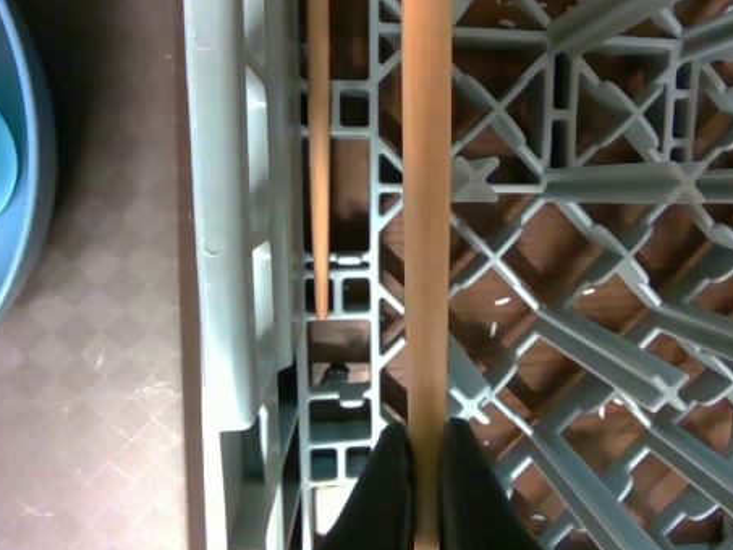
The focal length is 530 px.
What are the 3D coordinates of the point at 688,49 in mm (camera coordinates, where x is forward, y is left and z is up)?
(186, -121, 85)

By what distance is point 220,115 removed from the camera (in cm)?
10.5

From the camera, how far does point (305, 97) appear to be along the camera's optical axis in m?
0.186

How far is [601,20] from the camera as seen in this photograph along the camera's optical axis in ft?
0.509

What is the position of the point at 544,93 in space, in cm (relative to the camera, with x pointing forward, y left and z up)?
(18.8, -6.6, 6.7)

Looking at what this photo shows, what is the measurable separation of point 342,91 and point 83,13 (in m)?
0.095

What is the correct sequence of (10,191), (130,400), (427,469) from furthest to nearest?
(130,400)
(10,191)
(427,469)

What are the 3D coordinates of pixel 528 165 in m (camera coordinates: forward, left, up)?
(0.195, -0.062, 0.042)

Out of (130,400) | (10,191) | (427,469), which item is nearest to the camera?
(427,469)

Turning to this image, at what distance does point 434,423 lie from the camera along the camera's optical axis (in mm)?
85

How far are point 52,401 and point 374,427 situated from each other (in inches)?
4.88

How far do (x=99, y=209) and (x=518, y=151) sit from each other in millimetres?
157

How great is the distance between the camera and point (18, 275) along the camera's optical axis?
160mm

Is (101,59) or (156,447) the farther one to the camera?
(156,447)

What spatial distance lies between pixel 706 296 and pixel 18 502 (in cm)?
29.4

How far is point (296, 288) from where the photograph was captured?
0.590 feet

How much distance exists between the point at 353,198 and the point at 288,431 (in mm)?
88

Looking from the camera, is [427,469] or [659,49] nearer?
[427,469]

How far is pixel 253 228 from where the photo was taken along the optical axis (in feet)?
0.426

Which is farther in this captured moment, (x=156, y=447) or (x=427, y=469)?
(x=156, y=447)

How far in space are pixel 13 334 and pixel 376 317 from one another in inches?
5.34

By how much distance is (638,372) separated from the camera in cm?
13.6

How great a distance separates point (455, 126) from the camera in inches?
7.62
